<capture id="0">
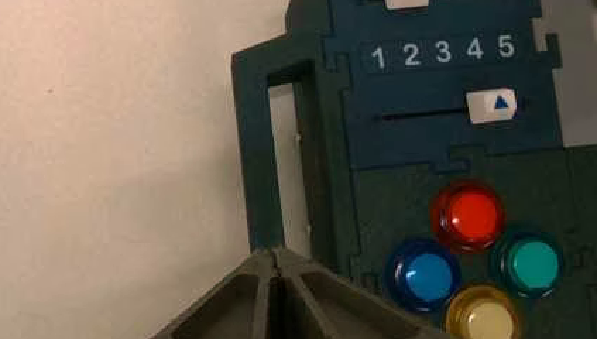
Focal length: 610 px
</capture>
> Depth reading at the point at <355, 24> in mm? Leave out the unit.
286
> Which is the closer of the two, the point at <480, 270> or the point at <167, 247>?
point at <480, 270>
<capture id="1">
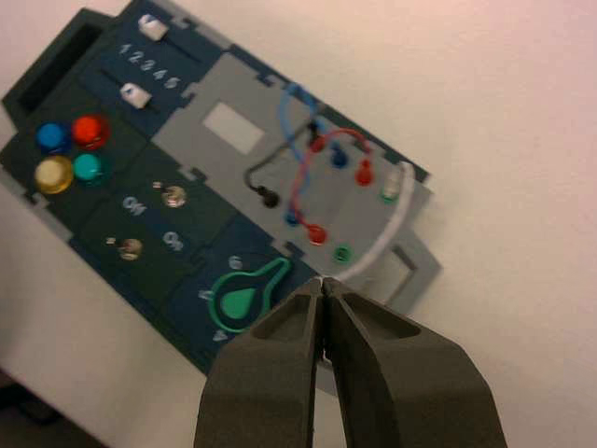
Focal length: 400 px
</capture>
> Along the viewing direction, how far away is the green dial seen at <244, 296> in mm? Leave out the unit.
271
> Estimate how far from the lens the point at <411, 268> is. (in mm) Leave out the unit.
286
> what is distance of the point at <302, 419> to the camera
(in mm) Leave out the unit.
69
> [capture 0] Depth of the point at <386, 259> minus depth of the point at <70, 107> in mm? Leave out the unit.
-74
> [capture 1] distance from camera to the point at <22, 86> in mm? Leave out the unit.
356
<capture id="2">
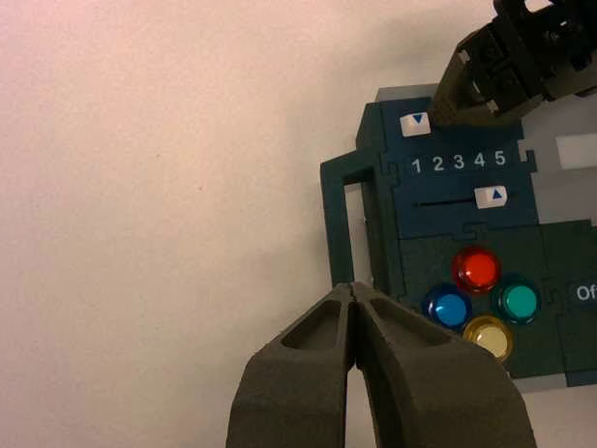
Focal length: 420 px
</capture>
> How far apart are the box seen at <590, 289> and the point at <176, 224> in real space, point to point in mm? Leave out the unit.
327
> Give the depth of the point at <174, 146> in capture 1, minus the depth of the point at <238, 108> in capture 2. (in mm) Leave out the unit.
-69
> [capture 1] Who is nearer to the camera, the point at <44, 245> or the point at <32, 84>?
point at <32, 84>
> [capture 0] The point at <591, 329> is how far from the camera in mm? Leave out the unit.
285
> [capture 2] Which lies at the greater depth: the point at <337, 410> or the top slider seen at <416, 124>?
top slider seen at <416, 124>
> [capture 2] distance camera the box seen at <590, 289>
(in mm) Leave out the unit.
271
